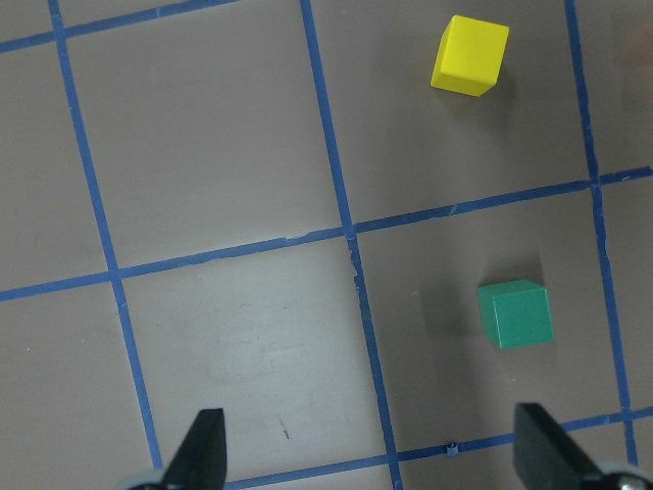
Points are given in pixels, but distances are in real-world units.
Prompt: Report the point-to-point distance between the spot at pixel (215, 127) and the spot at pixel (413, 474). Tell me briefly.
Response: 403 mm or so.

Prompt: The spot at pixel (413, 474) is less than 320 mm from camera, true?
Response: no

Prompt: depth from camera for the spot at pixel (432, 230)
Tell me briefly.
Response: Depth: 464 mm.

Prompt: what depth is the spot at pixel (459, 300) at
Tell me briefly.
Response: Somewhere near 470 mm.

